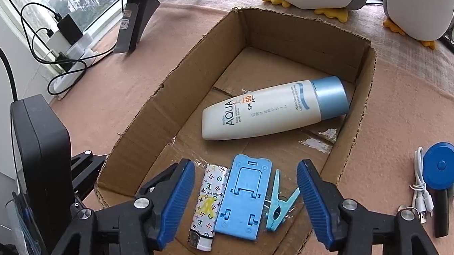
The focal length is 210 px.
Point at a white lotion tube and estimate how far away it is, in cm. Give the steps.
Location: (286, 107)
Opposite edges: (268, 87), (278, 132)
Apparent size = sqrt((278 - 268)^2 + (132 - 87)^2) = 46 px
True size ≈ 4.3 cm
Depth = focal length * true size / apparent size = 210 * 4.3 / 46 = 19.6 cm
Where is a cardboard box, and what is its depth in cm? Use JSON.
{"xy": [256, 49], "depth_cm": 26.6}
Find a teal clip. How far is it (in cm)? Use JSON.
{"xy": [278, 210], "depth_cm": 15.8}
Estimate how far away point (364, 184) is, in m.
0.166
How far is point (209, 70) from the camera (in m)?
0.235
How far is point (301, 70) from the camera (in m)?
0.239
